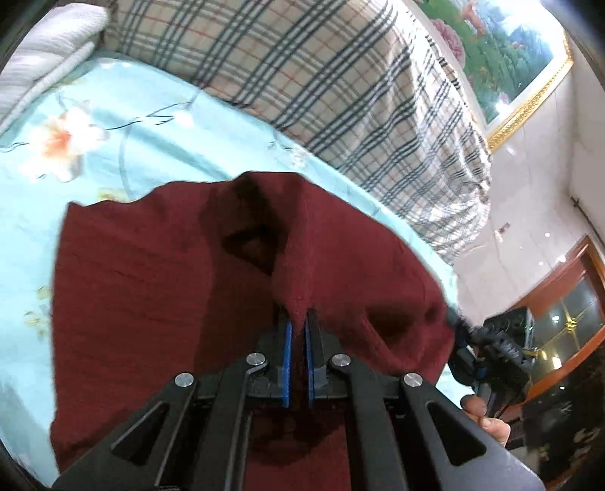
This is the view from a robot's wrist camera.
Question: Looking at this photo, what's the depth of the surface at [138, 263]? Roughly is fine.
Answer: The depth is 13 cm.

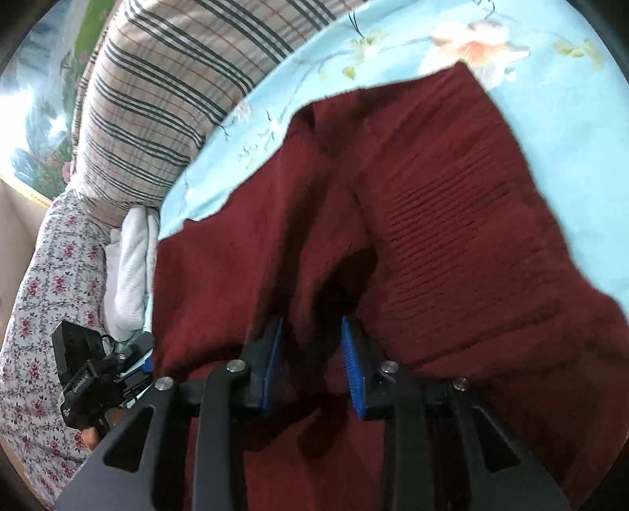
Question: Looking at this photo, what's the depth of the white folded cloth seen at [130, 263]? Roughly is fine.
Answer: The depth is 48 cm.

